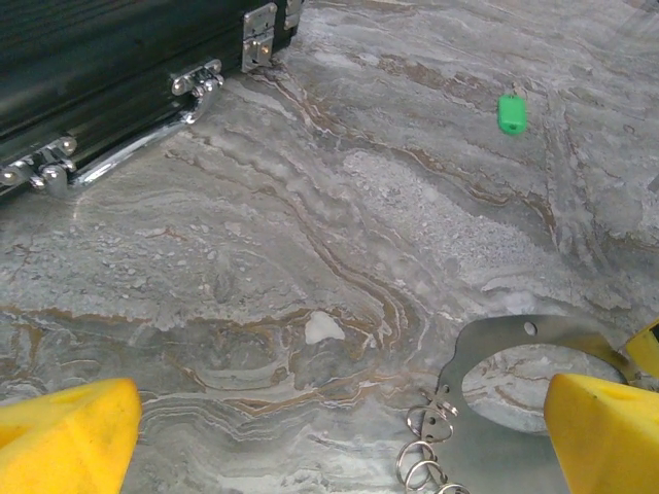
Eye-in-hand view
Camera's view: is rightward or leftward the way to push the chrome latch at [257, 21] so it ends up touching the green key at [511, 105]? rightward
If the frame stays fixed, which way must the picture move to put the green key at [511, 105] in the centre, right or left? left
